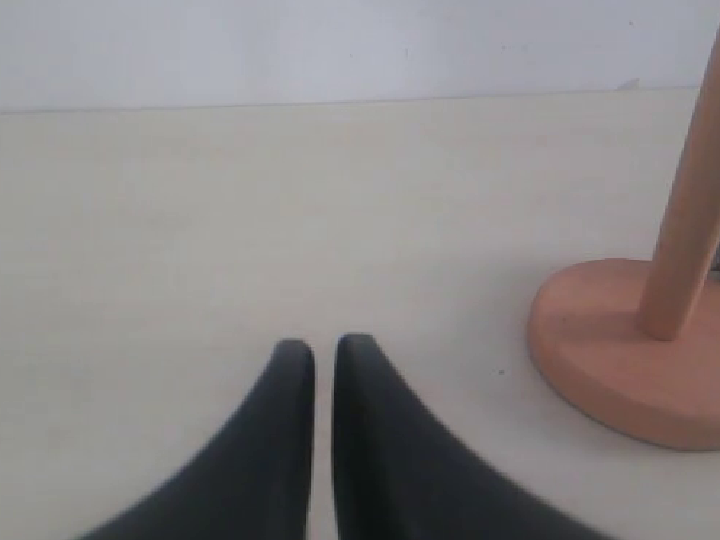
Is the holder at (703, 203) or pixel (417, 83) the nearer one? the holder at (703, 203)
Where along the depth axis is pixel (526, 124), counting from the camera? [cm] approx. 63.0 cm
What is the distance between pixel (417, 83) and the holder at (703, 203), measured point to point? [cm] approx. 38.2 cm
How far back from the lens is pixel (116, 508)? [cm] approx. 30.0 cm
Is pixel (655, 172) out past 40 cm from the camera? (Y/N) Y
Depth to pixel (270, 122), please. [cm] approx. 61.9 cm
